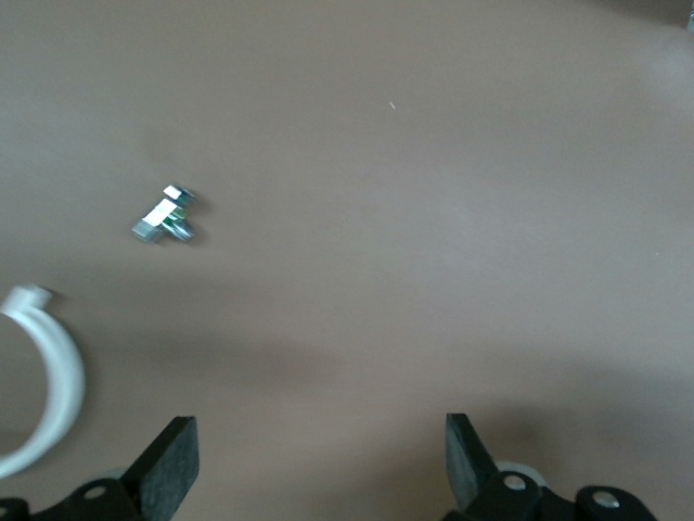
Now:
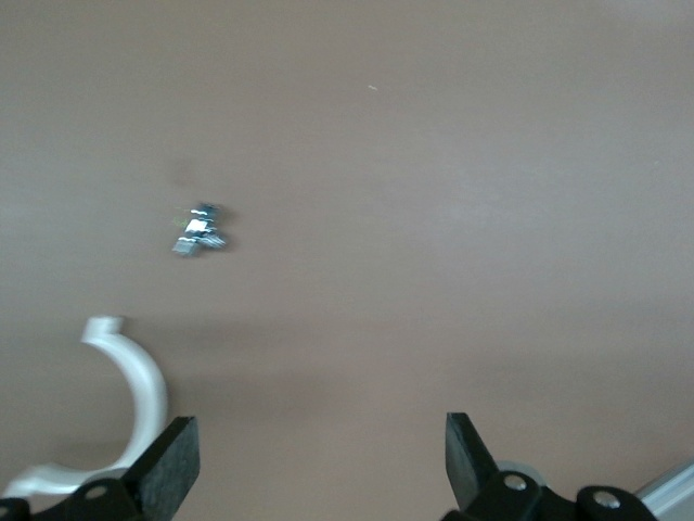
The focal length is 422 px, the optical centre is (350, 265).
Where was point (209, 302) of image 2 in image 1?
[160, 296]
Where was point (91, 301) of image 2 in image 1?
[21, 266]
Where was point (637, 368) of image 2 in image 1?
[589, 453]
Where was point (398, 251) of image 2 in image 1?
[378, 285]
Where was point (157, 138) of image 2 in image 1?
[140, 100]
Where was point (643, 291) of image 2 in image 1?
[612, 377]
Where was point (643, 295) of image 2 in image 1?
[611, 381]
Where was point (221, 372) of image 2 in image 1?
[156, 376]
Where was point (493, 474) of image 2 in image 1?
on the gripper
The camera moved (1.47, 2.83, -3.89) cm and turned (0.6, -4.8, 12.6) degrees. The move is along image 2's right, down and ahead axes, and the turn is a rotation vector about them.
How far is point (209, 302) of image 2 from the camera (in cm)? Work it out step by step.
Same point in image 1: (160, 296)
Lens distortion: small
Without the rotation = (160, 296) rotated by (-0.6, 4.8, -12.6) degrees = (212, 335)
Shift in y = 335 − 302 = 33 px
Pixels from centre = 335 − 265 = 70 px
Depth = (focal length × move down − pixels from centre × move ahead) ÷ shift = (422 × 2.83 − 70 × (-3.89)) ÷ 33 = (1194.26 − (-272.3)) ÷ 33 = 1466.56 ÷ 33 = 44.4 cm
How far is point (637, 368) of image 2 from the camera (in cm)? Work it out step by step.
Same point in image 1: (589, 453)
Lens distortion: small
Without the rotation = (589, 453) rotated by (-0.6, 4.8, -12.6) degrees = (678, 405)
Shift in x = 678 − 637 = 41 px
Pixels from centre = 678 − 350 = 328 px
Depth = (focal length × move right − pixels from centre × move ahead) ÷ shift = (422 × 1.47 − 328 × (-3.89)) ÷ 41 = (620.34 − (-1275.92)) ÷ 41 = 1896.26 ÷ 41 = 46.3 cm
